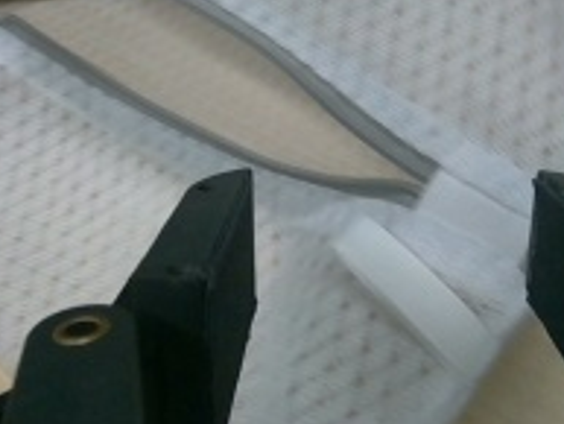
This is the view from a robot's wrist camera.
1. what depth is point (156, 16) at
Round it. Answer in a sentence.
That's 22 cm.
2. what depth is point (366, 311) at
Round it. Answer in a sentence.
That's 15 cm.
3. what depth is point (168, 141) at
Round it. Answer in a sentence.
That's 19 cm.
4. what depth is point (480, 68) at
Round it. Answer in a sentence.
That's 17 cm.
